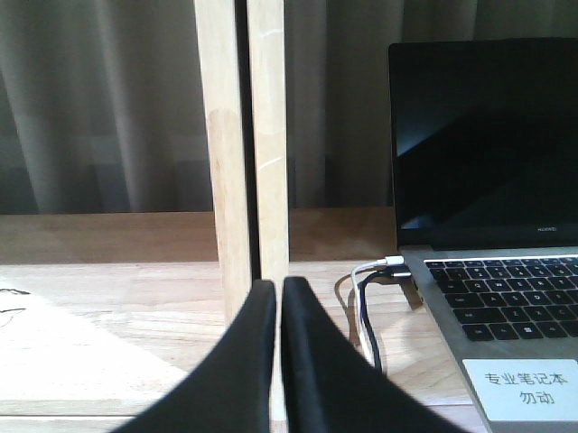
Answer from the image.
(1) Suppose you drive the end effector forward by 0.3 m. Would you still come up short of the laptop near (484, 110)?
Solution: Yes.
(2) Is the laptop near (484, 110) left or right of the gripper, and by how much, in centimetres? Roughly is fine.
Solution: Right: 22 cm.
